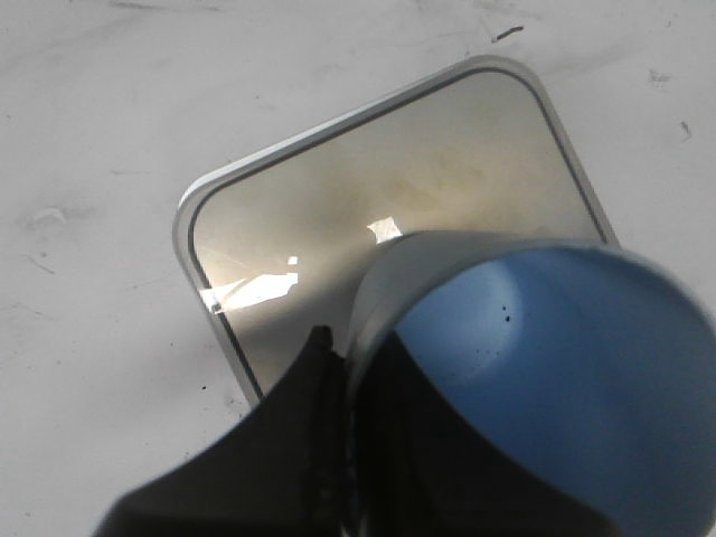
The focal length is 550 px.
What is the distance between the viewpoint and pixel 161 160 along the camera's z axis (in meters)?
0.224

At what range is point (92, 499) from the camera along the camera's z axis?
0.220 meters

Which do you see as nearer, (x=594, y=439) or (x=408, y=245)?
(x=594, y=439)

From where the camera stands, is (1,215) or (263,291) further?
(1,215)

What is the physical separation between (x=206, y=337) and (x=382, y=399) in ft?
0.488

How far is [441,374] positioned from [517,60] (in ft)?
0.444

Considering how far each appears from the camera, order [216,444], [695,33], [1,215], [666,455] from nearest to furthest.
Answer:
[216,444], [666,455], [1,215], [695,33]

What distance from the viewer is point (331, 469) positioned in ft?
0.229

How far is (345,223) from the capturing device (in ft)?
0.619

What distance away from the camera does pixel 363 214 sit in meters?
0.189

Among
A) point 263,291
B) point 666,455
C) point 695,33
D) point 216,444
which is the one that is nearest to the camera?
point 216,444

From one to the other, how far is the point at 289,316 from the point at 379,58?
0.114 meters

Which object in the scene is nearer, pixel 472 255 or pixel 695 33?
pixel 472 255

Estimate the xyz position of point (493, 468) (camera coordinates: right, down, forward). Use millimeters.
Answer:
(17, 29, 70)

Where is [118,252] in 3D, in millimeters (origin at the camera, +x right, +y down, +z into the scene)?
(-97, 3, 223)

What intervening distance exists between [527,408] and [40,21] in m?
0.237

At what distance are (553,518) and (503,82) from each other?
6.45 inches

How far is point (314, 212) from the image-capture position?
7.41 inches

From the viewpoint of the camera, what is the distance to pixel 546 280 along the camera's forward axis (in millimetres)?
188

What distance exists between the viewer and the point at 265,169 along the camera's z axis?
0.188 m

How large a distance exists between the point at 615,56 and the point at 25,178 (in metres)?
0.251

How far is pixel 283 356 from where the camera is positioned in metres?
0.189

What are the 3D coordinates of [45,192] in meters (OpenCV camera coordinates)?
(-0.126, -0.020, 0.222)
